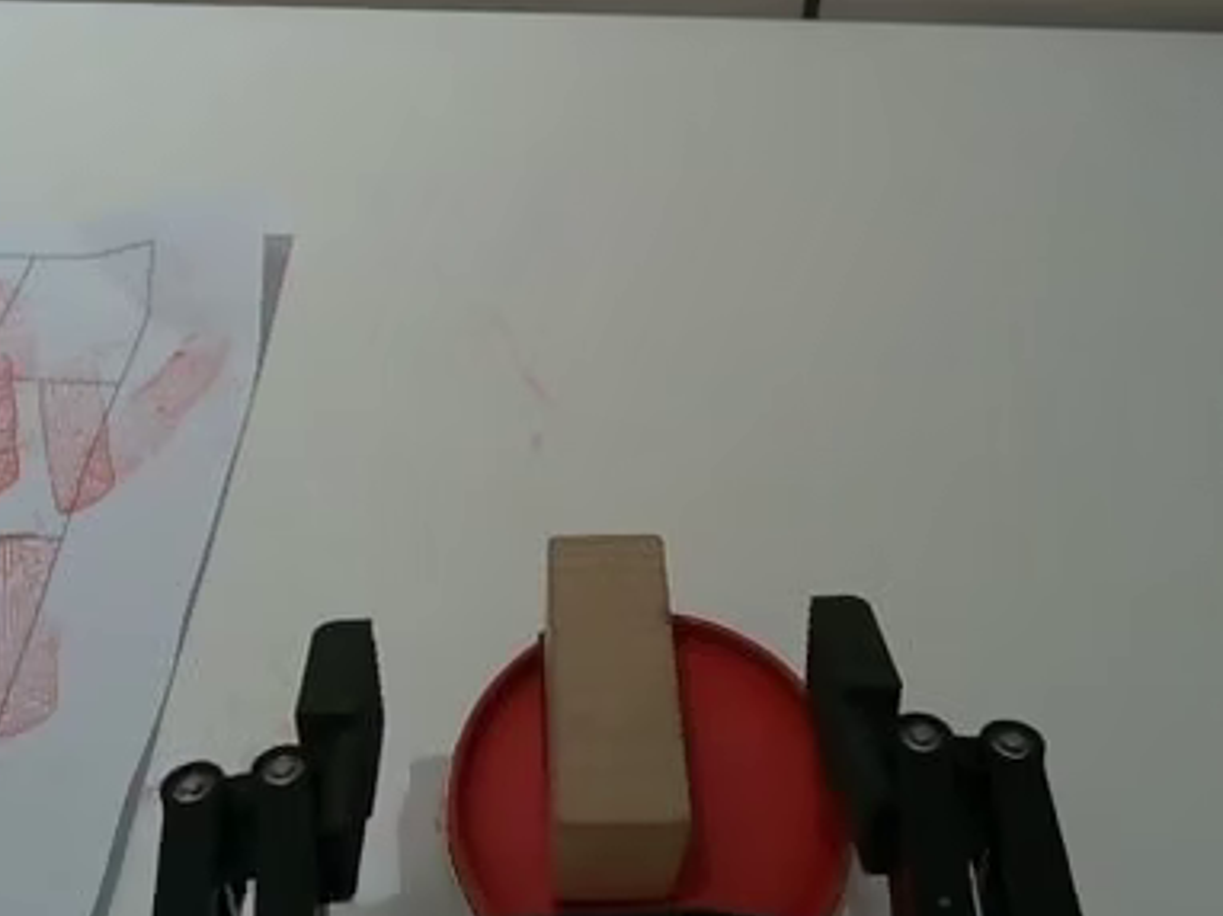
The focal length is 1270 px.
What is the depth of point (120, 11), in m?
0.360
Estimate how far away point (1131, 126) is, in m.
0.317
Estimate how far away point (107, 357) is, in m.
0.276
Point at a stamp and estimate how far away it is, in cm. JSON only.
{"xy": [613, 712], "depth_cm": 16.2}
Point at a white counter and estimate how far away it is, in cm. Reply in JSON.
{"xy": [1045, 296], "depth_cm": 28.5}
